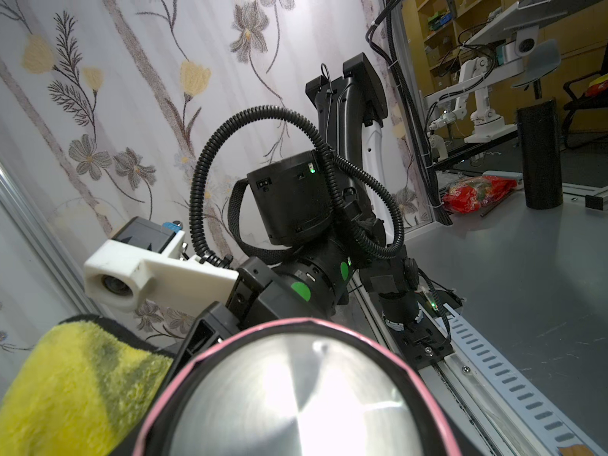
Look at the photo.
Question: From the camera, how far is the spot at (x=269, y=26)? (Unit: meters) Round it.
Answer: 0.62 meters.

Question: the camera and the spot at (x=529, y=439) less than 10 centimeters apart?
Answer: No.

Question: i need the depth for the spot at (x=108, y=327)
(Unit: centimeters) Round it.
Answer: 13 centimeters.

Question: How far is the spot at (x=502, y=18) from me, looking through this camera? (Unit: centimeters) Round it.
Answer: 48 centimeters.

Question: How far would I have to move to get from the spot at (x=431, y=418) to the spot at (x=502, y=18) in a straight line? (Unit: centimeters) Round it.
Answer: 68 centimeters.

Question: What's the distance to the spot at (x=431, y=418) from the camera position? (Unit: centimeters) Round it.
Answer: 7 centimeters.

